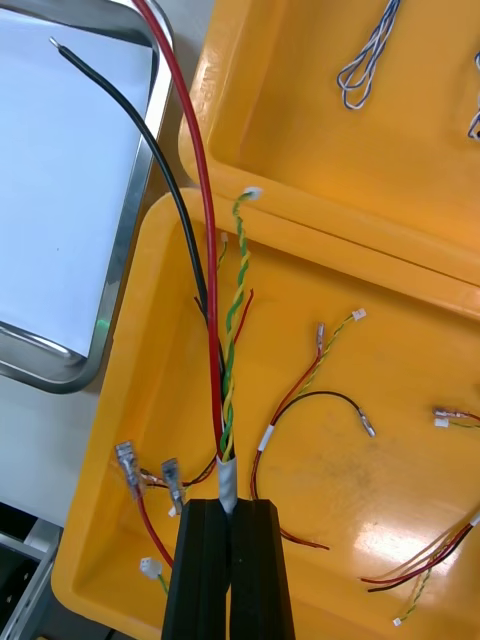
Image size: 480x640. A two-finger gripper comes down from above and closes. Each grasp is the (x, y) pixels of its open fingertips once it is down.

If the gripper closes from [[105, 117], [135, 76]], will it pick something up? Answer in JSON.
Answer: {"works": true}

